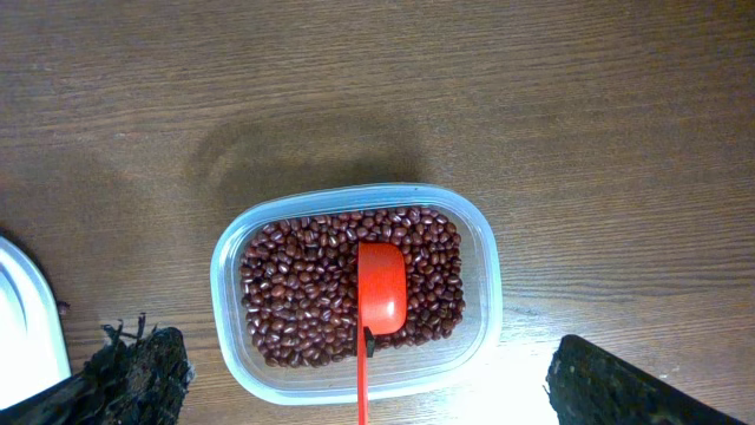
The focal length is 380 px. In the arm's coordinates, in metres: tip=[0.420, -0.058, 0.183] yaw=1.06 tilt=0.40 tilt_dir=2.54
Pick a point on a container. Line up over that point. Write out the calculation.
Container: pixel (409, 370)
Spot straight below the gripper: (366, 265)
Offset right in the image ≈ 0.025 m
Offset up in the image ≈ -0.063 m
Image right, in the arm's axes = (cos(yaw), sin(yaw)) = (cos(1.06), sin(1.06)) = (0.489, 0.872)
Image up, in the arm's axes = (-sin(yaw), cos(yaw)) = (-0.872, 0.489)
Move = offset right × image right + offset up × image up = 0.025 × (0.489, 0.872) + (-0.063) × (-0.872, 0.489) = (0.067, -0.009) m
New position = tip + move = (0.420, -0.058) + (0.067, -0.009) = (0.487, -0.067) m
Length of the move = √(0.067² + (-0.009)²) = 0.068 m
Already lined up (within 0.02 m)? 0.068 ≥ 0.02, so no
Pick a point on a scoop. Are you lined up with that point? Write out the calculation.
Scoop: pixel (381, 270)
Spot straight below the gripper: (366, 265)
Offset right in the image ≈ 0.009 m
Offset up in the image ≈ -0.003 m
Image right, in the arm's axes = (cos(yaw), sin(yaw)) = (cos(1.06), sin(1.06)) = (0.489, 0.872)
Image up, in the arm's axes = (-sin(yaw), cos(yaw)) = (-0.872, 0.489)
Move = offset right × image right + offset up × image up = 0.009 × (0.489, 0.872) + (-0.003) × (-0.872, 0.489) = (0.007, 0.006) m
New position = tip + move = (0.420, -0.058) + (0.007, 0.006) = (0.427, -0.052) m
Length of the move = √(0.007² + 0.006²) = 0.009 m
Lined up (within 0.02 m)? 0.009 < 0.02, so yes
